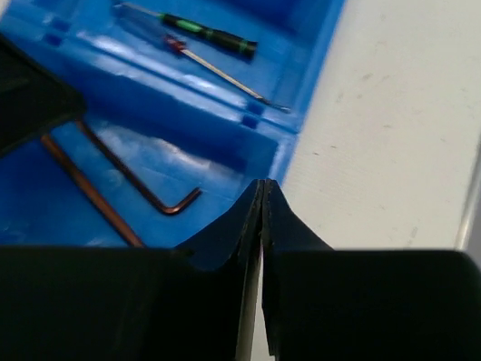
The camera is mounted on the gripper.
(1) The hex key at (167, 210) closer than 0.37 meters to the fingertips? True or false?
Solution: true
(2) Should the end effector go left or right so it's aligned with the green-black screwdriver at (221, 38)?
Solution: left
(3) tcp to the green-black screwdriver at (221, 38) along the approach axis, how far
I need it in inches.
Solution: 8.7 inches
